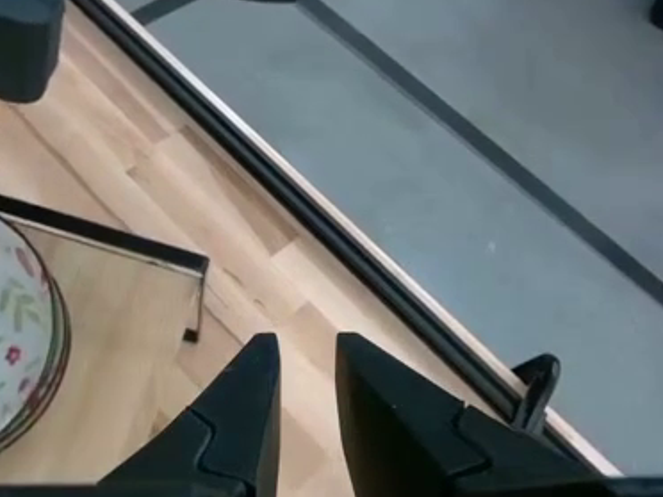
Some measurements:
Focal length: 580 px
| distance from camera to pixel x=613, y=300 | 6 feet |
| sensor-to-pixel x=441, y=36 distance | 7 feet |
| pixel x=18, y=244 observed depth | 1 foot |
